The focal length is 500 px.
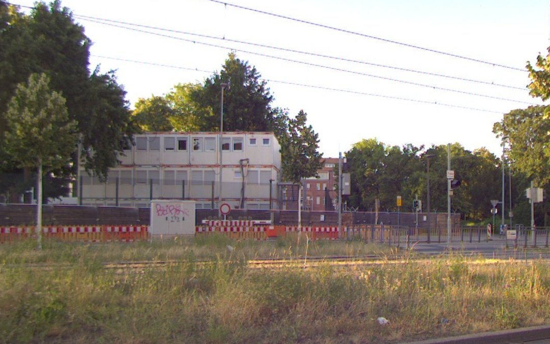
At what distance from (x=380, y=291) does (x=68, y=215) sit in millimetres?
29682

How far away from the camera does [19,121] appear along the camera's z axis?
18311 millimetres

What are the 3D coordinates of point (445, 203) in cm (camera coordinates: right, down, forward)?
(1742, 309, 5001)

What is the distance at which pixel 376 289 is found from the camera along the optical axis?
25.6 feet

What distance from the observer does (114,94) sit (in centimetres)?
3768

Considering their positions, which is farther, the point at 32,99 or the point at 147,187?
the point at 147,187

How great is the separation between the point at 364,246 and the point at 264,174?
2554cm

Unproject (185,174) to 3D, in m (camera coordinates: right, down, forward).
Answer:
(-7.66, 0.23, 45.42)

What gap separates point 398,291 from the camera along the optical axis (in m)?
7.86

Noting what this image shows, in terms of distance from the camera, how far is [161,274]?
890cm

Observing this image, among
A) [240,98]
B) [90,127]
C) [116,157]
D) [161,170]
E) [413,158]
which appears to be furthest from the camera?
[413,158]

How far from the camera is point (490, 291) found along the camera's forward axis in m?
7.16

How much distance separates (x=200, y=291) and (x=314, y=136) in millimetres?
15275

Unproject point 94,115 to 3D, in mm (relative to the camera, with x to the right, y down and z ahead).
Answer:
(-14645, -4353, 43977)

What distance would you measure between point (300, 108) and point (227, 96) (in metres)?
32.7

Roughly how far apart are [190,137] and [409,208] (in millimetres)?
21395

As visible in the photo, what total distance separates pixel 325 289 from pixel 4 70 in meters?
32.0

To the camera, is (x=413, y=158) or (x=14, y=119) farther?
(x=413, y=158)

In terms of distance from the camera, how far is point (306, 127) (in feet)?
72.3

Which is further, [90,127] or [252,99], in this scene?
[252,99]

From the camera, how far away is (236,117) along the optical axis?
2108 inches

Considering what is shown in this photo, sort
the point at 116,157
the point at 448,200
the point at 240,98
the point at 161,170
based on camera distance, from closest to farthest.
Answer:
the point at 116,157
the point at 161,170
the point at 448,200
the point at 240,98

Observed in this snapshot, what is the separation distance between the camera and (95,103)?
117ft
